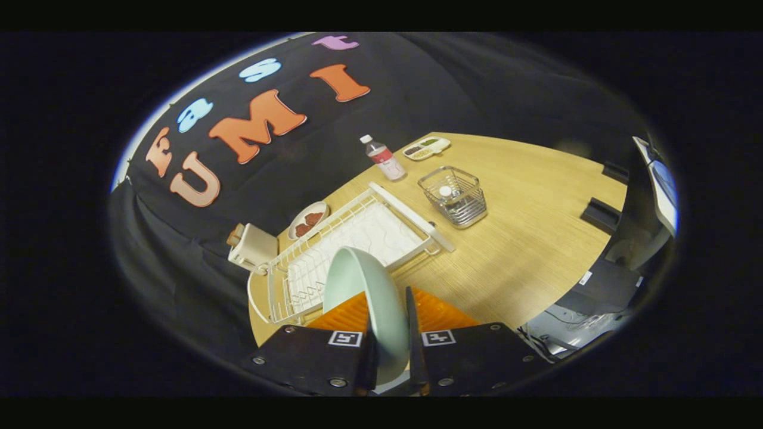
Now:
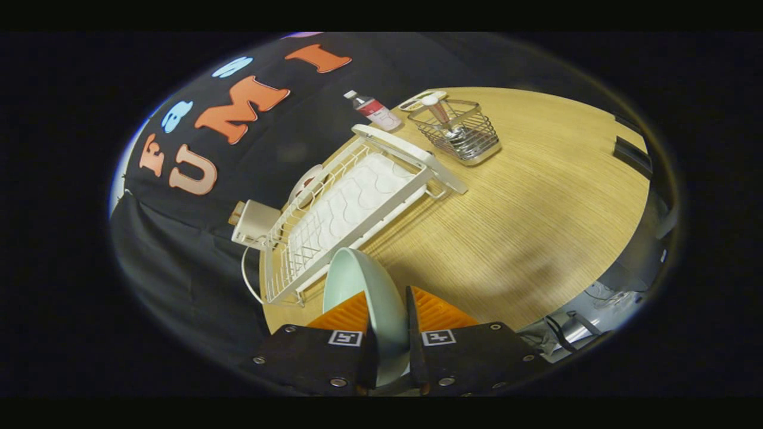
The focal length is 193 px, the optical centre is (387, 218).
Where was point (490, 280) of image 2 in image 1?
hidden
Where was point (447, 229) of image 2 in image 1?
[436, 277]
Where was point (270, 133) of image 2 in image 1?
[280, 160]
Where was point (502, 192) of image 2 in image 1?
[482, 252]
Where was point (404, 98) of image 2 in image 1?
[409, 140]
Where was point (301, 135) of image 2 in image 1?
[309, 166]
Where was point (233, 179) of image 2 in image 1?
[234, 198]
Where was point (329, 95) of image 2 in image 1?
[342, 127]
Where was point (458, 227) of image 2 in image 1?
[444, 277]
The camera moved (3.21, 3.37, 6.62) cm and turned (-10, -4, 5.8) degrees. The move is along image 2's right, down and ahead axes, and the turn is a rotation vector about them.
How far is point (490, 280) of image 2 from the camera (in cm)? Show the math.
Same point in image 1: hidden, so can't triangulate
Depth ~ 16.5 cm
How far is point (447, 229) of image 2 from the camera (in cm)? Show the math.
Same point in image 1: (436, 277)
Lens distortion: too large to triangulate
Depth ~ 22.4 cm
